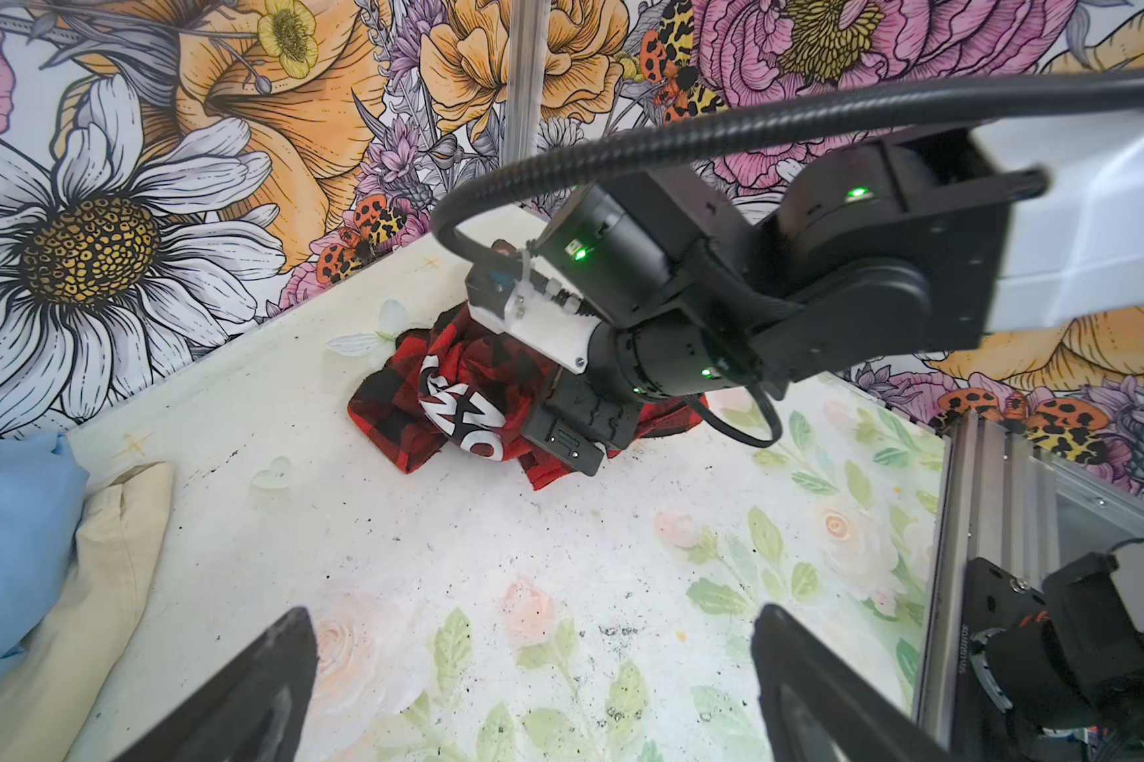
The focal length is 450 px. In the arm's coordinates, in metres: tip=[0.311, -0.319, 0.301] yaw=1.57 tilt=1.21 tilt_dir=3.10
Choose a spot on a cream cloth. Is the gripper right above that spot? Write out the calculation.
Cream cloth: at (104, 548)
Spot straight below the gripper: (497, 761)
Error right in the image ≈ -0.299 m
Error up in the image ≈ 0.116 m
Image right, in the arm's axes = (cos(yaw), sin(yaw)) = (cos(1.57), sin(1.57)) = (0.001, 1.000)
Image up, in the arm's axes = (-sin(yaw), cos(yaw)) = (-1.000, 0.001)
Move = error right * image right + error up * image up = -0.299 * (0.001, 1.000) + 0.116 * (-1.000, 0.001) = (-0.116, -0.299) m
Target = tip + move = (0.311, -0.319) + (-0.116, -0.299) = (0.195, -0.618) m
Length of the move = sqrt((-0.116)^2 + (-0.299)^2) = 0.321 m
Lined up (within 0.02 m)? 0.321 >= 0.02, so no
